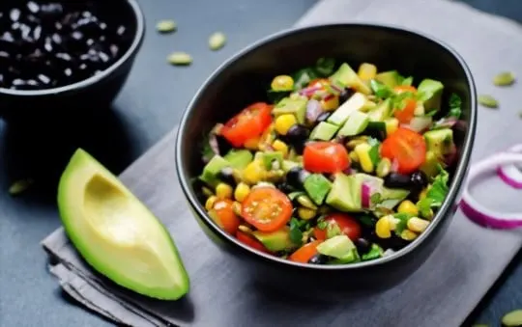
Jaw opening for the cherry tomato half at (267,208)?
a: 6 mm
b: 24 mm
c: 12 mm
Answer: b
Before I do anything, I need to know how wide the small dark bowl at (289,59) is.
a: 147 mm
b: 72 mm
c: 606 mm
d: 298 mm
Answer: a
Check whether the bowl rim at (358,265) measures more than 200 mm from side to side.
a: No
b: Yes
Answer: a
